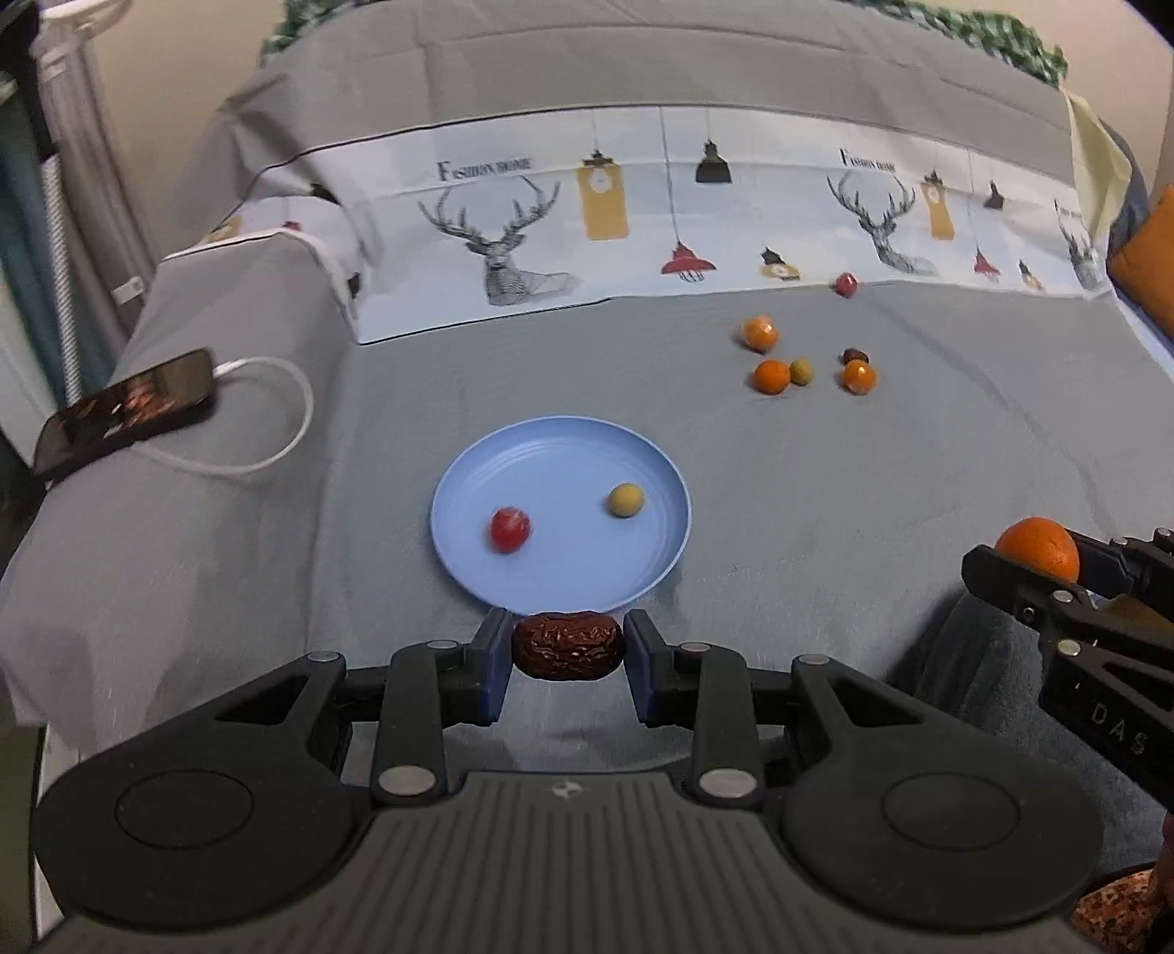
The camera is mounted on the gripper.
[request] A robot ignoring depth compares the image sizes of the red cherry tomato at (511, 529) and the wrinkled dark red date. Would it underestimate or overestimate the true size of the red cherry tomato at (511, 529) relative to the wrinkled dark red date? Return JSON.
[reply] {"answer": "underestimate"}
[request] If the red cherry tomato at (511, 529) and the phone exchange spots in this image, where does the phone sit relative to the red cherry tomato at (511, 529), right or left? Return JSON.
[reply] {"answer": "right"}
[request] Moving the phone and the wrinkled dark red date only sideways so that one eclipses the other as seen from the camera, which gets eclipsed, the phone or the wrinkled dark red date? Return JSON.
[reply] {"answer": "the phone"}
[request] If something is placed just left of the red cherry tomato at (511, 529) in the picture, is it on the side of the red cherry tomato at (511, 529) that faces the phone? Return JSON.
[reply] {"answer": "yes"}
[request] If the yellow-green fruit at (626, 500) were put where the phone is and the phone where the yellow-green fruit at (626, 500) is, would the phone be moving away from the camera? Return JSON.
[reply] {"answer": "yes"}
